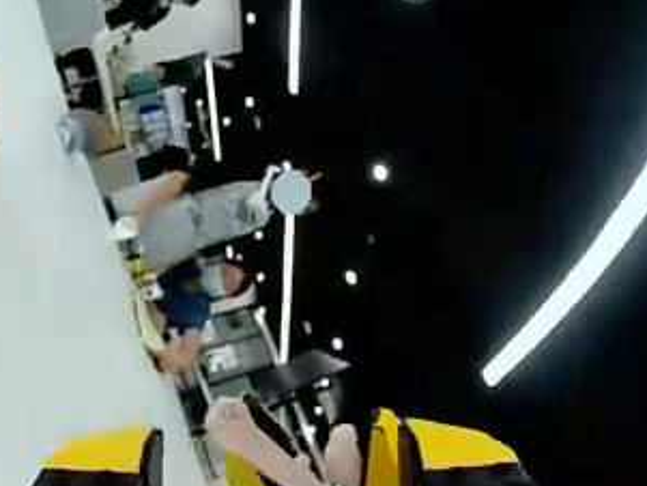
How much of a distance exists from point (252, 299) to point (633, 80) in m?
5.40

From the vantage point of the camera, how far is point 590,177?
199.3 centimetres

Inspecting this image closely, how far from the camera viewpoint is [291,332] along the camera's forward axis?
5.86 meters

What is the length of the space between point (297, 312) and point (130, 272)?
14.380 feet

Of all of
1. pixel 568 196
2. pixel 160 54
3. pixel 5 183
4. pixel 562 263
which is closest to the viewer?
pixel 5 183

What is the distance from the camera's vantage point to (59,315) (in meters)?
0.54

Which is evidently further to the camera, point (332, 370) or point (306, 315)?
point (306, 315)

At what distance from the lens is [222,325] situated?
20.260 ft

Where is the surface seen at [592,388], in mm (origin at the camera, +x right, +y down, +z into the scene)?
(1631, 880, 2303)

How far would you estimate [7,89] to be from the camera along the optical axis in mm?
500

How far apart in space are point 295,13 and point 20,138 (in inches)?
154.15

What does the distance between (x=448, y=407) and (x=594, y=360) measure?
1915 millimetres

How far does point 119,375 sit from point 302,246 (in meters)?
4.72

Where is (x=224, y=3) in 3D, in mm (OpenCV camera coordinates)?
(-1218, -3083, 5195)

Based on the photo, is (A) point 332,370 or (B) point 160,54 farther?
(B) point 160,54

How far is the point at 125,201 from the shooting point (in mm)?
1522

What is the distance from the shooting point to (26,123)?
58.4 cm

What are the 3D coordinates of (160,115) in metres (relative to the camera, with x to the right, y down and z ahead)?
(-2.062, -1.624, 5.377)

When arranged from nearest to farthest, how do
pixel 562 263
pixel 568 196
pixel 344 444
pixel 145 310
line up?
1. pixel 344 444
2. pixel 145 310
3. pixel 568 196
4. pixel 562 263

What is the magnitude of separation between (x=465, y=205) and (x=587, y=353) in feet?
4.18

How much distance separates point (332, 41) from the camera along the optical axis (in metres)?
3.67

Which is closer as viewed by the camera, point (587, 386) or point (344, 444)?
point (344, 444)

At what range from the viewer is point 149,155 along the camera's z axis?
529.2cm
